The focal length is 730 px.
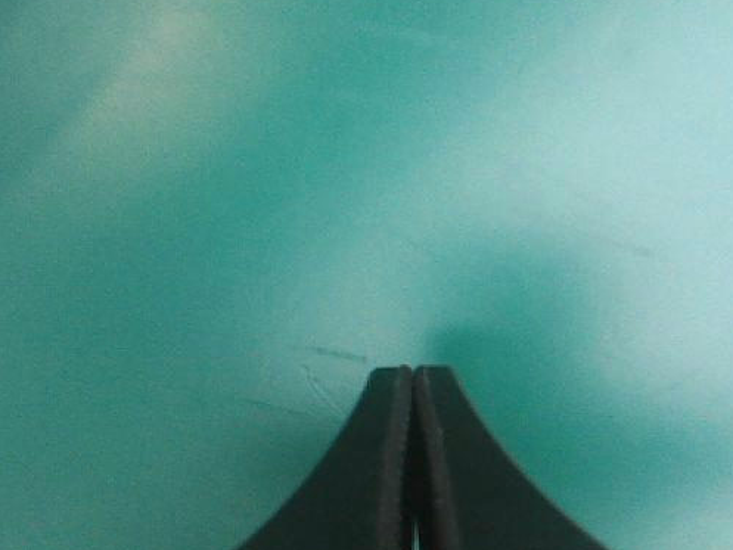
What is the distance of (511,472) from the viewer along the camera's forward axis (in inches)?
3.41

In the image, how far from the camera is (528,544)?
0.235ft

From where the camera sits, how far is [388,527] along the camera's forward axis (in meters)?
0.077

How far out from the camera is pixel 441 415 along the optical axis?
100 millimetres

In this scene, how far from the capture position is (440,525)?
0.253ft

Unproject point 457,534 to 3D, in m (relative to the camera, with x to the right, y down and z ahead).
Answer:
(0.009, 0.026, 0.074)

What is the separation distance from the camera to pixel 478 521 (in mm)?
76

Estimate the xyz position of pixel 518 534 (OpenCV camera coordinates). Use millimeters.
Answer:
(15, 26, 74)

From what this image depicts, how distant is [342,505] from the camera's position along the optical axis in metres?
0.081

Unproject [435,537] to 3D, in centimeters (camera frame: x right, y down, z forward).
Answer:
(0.7, 2.7, 7.7)

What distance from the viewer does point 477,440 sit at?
9.4 cm

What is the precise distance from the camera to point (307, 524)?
77 millimetres
